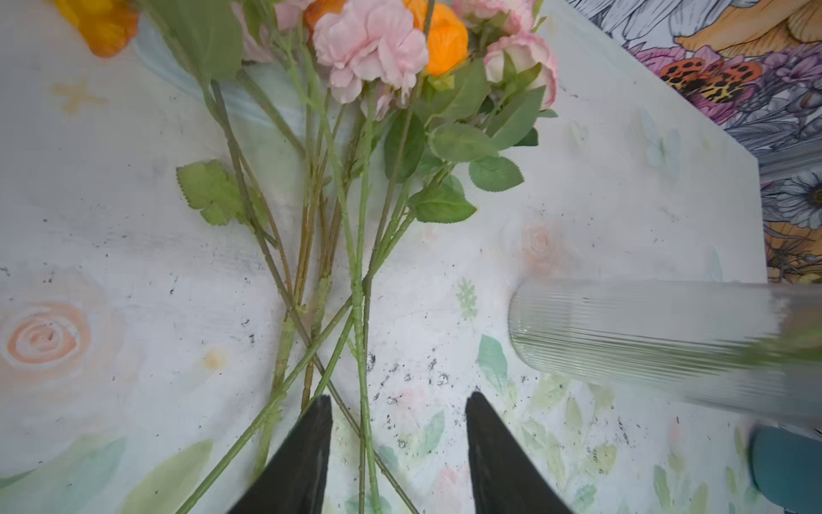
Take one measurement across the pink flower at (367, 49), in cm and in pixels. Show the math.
Physical span ≈ 7.6 cm
Opposite edges: (316, 54), (425, 44)
Span in pixels = sqrt((425 - 316)^2 + (54 - 44)^2) = 109 px
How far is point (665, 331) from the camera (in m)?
0.186
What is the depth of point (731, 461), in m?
0.409
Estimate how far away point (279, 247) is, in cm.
20.0
